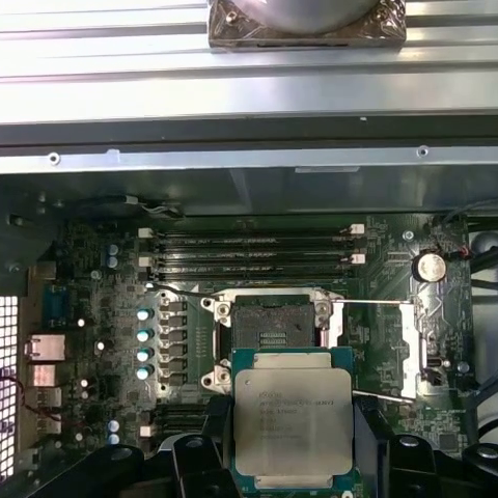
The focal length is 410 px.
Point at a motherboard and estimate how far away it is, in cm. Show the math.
Location: (155, 301)
Endpoints: (32, 335), (472, 334)
Apparent size = sqrt((472 - 32)^2 + (335 - 334)^2) = 440 px
Actual size ≈ 30.1 cm
Depth = focal length * actual size / apparent size = 410 * 30.1 / 440 = 28.0 cm
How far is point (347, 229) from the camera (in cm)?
29.0
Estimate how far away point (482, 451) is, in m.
0.10
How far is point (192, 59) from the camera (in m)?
0.33
